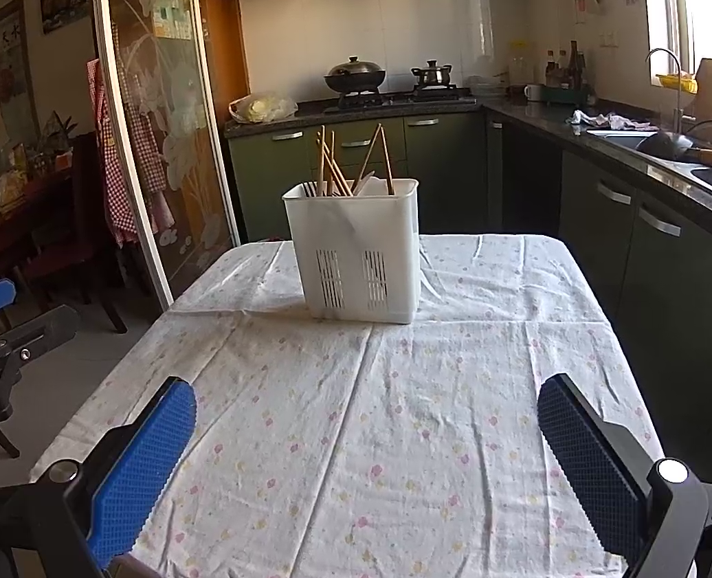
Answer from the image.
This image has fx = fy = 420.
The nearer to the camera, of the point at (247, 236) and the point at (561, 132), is the point at (561, 132).
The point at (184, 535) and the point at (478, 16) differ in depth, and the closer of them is the point at (184, 535).
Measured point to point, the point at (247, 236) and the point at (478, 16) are 1.89 metres apart.
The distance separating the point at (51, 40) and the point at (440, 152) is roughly 2.87 metres.
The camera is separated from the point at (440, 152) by 1.96 metres.
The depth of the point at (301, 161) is 2.01 metres.
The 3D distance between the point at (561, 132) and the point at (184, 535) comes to 1.25 metres.
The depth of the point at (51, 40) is 2.07 metres.
